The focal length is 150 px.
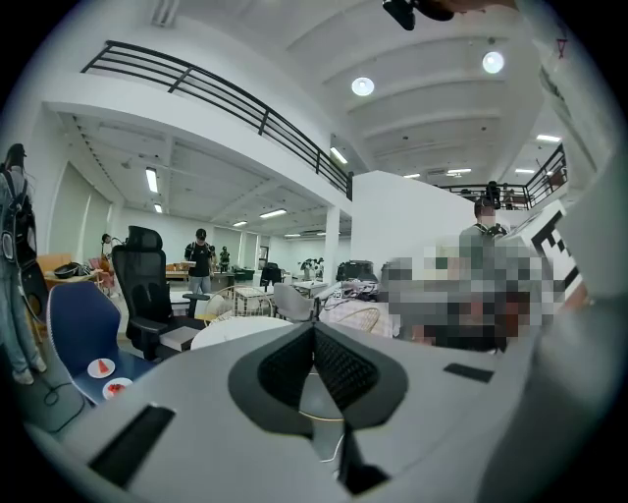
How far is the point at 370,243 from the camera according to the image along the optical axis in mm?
3813

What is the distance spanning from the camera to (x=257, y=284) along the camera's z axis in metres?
5.07

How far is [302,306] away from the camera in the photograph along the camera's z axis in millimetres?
1396

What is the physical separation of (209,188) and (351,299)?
3.92 metres

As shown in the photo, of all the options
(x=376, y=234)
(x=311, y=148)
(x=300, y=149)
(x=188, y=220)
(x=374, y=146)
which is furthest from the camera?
(x=374, y=146)

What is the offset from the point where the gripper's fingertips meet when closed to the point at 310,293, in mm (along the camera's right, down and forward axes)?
(-61, 791, 2793)

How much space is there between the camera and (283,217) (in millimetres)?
5454

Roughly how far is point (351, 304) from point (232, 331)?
1.04 metres

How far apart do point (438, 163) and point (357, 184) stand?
5.08m

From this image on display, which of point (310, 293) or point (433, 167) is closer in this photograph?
point (310, 293)

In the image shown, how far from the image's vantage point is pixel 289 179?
7.687 feet

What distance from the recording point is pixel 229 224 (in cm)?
553.7

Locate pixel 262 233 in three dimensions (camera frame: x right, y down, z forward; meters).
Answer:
(-2.166, -0.760, 6.126)

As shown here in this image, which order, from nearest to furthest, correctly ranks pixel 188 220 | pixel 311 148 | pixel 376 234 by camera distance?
pixel 311 148 → pixel 376 234 → pixel 188 220

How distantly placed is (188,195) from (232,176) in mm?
1912

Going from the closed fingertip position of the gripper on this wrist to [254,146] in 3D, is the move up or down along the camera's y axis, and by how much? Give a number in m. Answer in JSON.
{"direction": "up", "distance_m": 1.537}

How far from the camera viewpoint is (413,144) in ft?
15.12

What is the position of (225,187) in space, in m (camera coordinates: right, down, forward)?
(-2.094, -1.524, 3.076)

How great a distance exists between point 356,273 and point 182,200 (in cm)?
545.4

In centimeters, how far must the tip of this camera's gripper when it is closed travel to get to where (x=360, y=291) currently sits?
141.3

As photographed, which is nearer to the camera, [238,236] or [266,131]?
[266,131]

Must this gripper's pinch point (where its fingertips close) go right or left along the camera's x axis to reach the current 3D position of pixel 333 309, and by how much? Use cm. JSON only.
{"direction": "right", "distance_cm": 18.7}

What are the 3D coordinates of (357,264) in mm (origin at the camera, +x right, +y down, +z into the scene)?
(976, 301, 3175)

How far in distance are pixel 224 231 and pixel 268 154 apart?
15.503ft

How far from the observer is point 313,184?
9.155 ft

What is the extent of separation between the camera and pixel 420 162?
5539 mm

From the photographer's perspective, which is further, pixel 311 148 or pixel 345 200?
pixel 345 200
